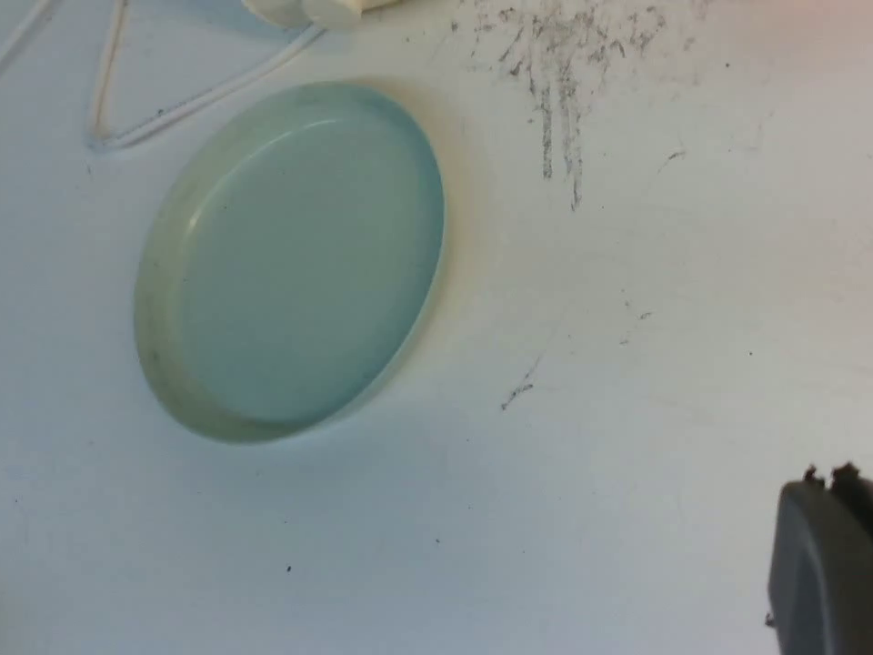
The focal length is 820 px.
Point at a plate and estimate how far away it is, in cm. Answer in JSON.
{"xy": [298, 265], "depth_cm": 40.9}
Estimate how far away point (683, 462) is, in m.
0.306
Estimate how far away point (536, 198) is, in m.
0.368
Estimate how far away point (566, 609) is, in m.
0.309
